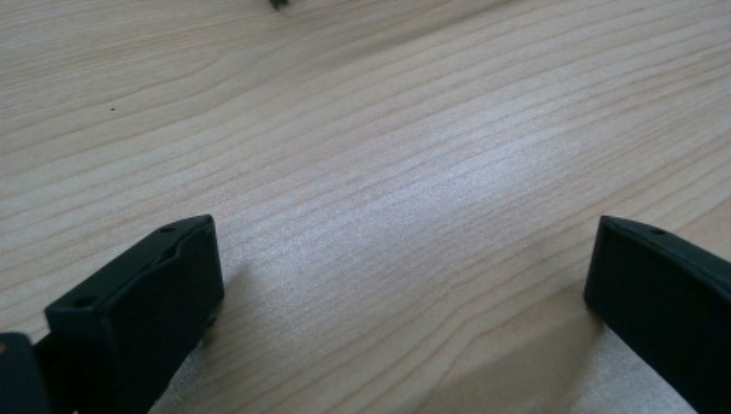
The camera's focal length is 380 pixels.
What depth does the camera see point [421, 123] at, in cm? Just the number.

12.2

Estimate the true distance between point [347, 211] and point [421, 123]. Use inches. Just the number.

1.5

